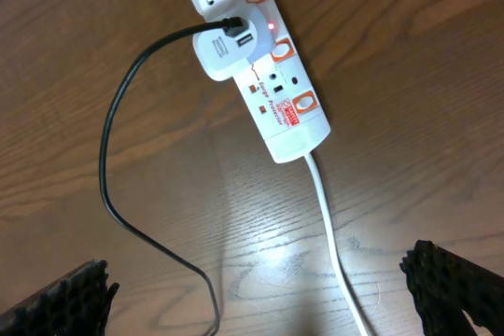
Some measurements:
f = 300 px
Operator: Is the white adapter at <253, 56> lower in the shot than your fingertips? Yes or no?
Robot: no
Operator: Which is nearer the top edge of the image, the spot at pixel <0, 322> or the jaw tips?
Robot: the jaw tips
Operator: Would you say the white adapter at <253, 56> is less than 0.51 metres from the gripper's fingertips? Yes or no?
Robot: yes
